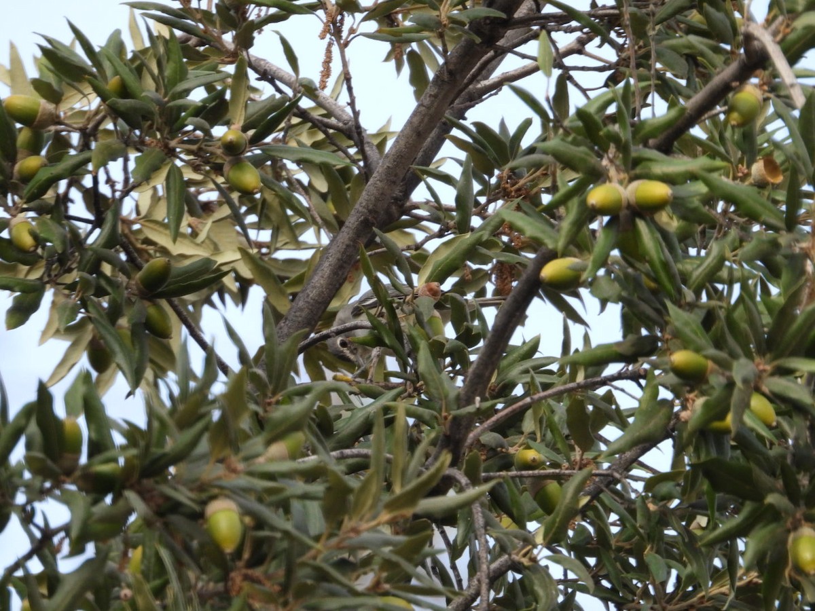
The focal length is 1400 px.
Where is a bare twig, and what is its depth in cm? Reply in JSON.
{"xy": [550, 395], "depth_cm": 74.1}
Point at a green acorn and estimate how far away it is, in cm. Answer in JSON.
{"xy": [224, 524], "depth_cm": 57.9}
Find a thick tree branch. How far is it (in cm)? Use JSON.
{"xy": [492, 353], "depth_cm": 73.2}
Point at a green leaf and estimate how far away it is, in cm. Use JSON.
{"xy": [304, 155], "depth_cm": 88.0}
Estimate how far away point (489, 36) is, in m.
0.914
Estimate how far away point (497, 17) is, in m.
0.898
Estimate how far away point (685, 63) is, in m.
0.864
